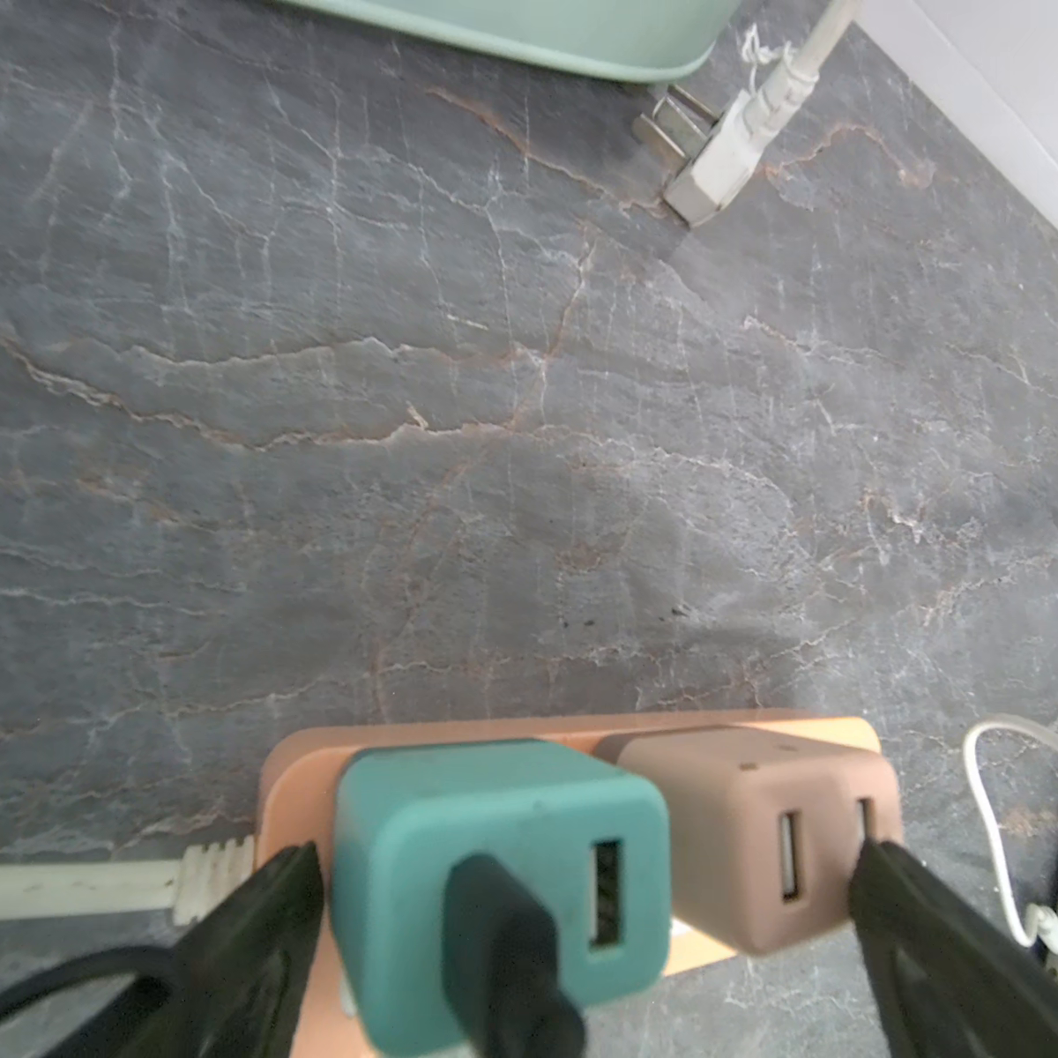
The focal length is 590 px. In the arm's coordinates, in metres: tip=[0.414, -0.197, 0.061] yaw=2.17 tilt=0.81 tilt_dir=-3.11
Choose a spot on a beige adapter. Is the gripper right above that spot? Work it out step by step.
Beige adapter: pixel (739, 825)
Where the gripper would land: (581, 868)
Error right in the image ≈ 0.019 m
Error up in the image ≈ 0.008 m
Image right, in the arm's axes = (cos(yaw), sin(yaw)) = (cos(2.17), sin(2.17)) = (-0.564, 0.826)
Image up, in the arm's axes = (-sin(yaw), cos(yaw)) = (-0.826, -0.564)
Move = error right × image right + error up × image up = 0.019 × (-0.564, 0.826) + 0.008 × (-0.826, -0.564) = (-0.017, 0.011) m
Goal = tip + move = (0.414, -0.197) + (-0.017, 0.011) = (0.397, -0.186) m
Distance to move = √((-0.017)² + 0.011²) = 0.02025 m
Lined up (within 0.02 m)? 0.02025 ≥ 0.02, so no
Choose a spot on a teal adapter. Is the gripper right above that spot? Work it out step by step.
Teal adapter: pixel (418, 825)
Where the gripper would land: (581, 868)
Error right in the image ≈ -0.029 m
Error up in the image ≈ 0.013 m
Image right, in the arm's axes = (cos(yaw), sin(yaw)) = (cos(2.17), sin(2.17)) = (-0.564, 0.826)
Image up, in the arm's axes = (-sin(yaw), cos(yaw)) = (-0.826, -0.564)
Move = error right × image right + error up × image up = -0.029 × (-0.564, 0.826) + 0.013 × (-0.826, -0.564) = (0.006, -0.031) m
Goal = tip + move = (0.414, -0.197) + (0.006, -0.031) = (0.420, -0.228) m
Distance to move = √(0.006² + (-0.031)²) = 0.032 m
Lined up (within 0.02 m)? 0.032 ≥ 0.02, so no
